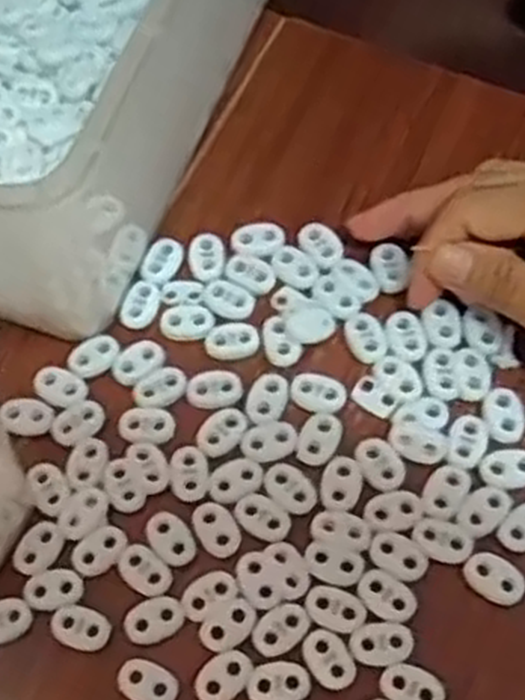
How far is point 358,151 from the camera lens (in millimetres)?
459

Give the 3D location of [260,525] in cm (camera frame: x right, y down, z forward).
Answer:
(-0.1, 6.9, 36.5)

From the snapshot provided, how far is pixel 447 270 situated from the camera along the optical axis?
1.269 ft

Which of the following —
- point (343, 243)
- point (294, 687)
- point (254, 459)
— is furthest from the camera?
point (343, 243)

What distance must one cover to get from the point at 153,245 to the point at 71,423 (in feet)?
0.292

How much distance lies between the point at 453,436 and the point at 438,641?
0.267 feet

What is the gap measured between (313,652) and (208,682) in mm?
40

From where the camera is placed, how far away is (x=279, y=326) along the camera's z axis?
402 millimetres

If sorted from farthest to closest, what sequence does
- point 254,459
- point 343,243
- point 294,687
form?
point 343,243 → point 254,459 → point 294,687

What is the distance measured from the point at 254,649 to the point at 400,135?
0.246 m

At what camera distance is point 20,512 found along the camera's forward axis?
36.6 cm

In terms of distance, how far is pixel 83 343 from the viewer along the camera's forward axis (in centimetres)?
39.9

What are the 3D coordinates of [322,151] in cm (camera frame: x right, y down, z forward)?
(2.8, -9.3, 46.2)

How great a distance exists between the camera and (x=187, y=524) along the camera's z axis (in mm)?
367

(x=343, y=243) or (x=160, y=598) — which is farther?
(x=343, y=243)

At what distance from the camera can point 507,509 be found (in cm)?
36.7

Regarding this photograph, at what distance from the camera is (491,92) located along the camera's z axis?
0.460 m

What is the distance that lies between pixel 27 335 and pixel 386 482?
0.165 meters

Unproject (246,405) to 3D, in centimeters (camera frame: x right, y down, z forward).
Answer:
(-0.7, 2.3, 38.8)

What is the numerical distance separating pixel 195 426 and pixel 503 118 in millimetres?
206

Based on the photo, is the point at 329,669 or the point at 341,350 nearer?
the point at 329,669

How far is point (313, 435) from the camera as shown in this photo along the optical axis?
381mm

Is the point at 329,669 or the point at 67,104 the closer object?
the point at 329,669
